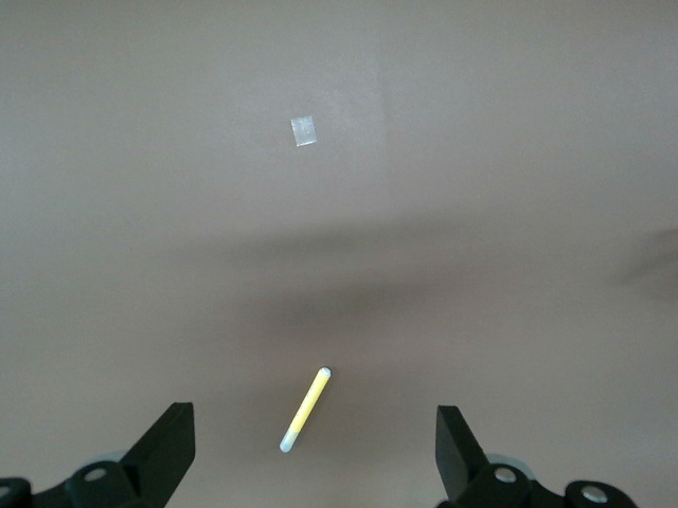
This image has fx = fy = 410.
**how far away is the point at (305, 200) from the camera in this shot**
Around 48.5 centimeters

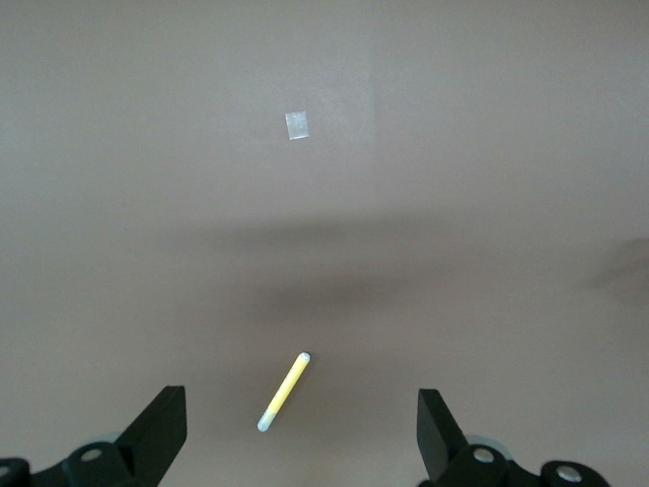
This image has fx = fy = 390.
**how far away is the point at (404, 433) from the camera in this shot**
Around 57.0 centimeters

